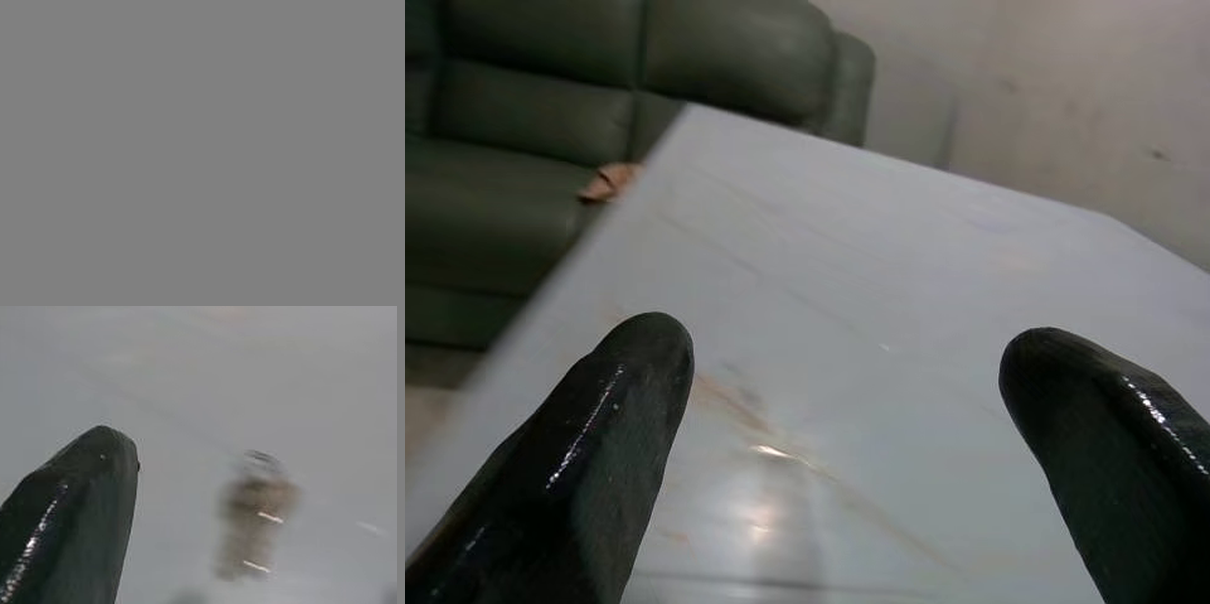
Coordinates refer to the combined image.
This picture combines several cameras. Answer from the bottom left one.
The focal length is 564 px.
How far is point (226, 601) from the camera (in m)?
0.21
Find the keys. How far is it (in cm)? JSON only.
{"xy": [255, 525], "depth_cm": 24.7}
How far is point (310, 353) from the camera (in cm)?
44.0
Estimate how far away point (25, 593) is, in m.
0.06
